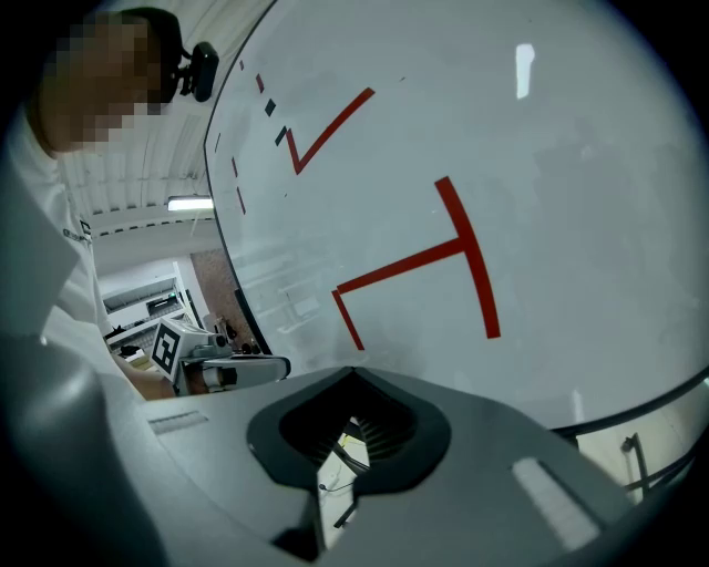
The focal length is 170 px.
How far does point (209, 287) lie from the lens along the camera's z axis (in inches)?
164.98

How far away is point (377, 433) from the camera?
0.254ft

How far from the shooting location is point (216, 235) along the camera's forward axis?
9.631 feet

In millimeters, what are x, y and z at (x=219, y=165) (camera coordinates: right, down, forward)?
(-354, -307, 309)

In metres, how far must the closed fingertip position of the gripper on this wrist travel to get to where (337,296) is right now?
0.09

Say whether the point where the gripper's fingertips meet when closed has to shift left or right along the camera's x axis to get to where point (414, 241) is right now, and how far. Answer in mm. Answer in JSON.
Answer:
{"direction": "right", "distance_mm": 52}

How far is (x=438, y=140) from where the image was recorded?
8.6 cm

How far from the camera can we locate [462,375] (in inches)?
5.10

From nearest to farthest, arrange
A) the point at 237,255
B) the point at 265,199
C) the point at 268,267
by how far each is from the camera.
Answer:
the point at 265,199 < the point at 268,267 < the point at 237,255

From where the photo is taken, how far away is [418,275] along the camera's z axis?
129mm

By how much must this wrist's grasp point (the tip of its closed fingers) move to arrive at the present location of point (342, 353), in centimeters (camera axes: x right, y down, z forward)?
(-1.1, 4.6, 11.7)

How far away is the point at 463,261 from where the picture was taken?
10.5 cm

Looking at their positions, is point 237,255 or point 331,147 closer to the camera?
point 331,147

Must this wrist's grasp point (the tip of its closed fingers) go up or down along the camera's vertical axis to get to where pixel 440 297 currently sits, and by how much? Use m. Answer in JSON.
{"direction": "up", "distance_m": 0.042}

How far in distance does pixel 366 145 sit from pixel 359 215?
0.197 feet

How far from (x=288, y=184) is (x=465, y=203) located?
191 mm

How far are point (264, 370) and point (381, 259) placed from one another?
0.18 metres

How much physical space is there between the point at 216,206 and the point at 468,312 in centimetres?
62.5

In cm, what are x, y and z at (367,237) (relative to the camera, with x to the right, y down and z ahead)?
(1.0, -4.0, 14.5)

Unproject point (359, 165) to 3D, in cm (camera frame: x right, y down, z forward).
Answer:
(0.3, -10.0, 12.5)

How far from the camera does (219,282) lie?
13.668 feet

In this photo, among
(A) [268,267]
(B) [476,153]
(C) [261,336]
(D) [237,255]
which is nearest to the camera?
(B) [476,153]

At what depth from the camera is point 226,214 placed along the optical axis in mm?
343

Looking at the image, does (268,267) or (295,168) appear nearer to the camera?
(295,168)

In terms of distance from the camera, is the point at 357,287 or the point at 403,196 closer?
the point at 403,196

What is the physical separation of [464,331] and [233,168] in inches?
18.39

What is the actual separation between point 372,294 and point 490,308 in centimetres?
10.1
